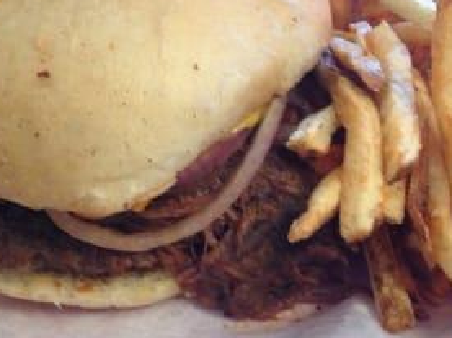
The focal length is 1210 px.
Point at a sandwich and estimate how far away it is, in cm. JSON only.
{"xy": [106, 105], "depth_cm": 28.2}
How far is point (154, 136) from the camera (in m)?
0.28
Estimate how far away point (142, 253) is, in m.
0.31
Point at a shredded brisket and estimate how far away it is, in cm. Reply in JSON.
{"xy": [198, 260], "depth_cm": 31.1}
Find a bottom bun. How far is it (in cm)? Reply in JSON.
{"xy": [10, 281], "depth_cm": 30.8}
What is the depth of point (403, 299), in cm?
29.3
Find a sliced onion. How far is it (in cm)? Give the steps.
Position in the image: (190, 221)
Endpoints: (95, 245), (283, 113)
Size in pixels = sqrt((283 - 95)^2 + (245 - 113)^2) = 230 px
Physical size ≈ 5.8 cm
Depth = focal length * physical size / size in pixels = 1210 * 5.8 / 230 = 30.5 cm
